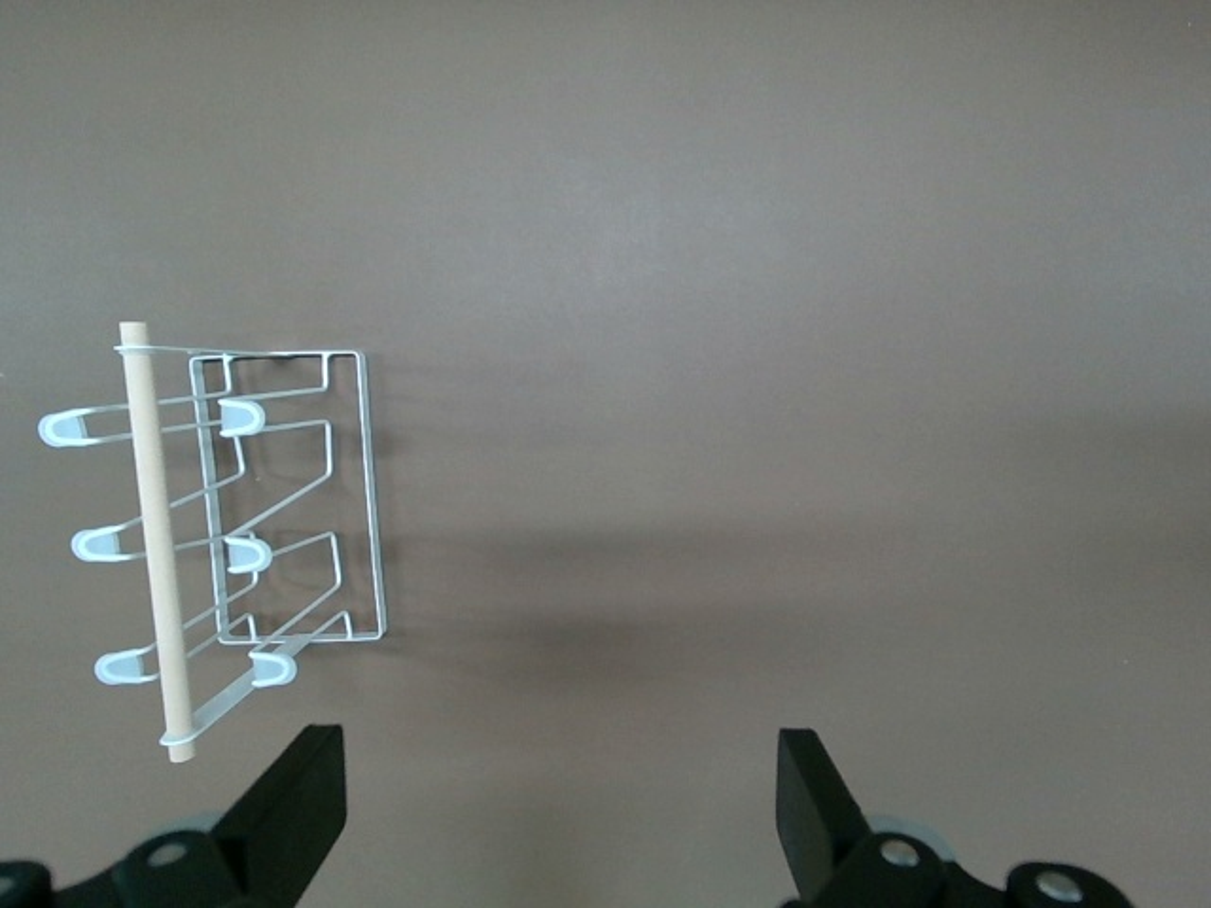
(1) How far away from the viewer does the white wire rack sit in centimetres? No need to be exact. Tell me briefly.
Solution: Approximately 56 cm.
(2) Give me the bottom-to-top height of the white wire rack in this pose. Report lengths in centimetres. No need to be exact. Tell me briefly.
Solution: Its top is 17 cm up.
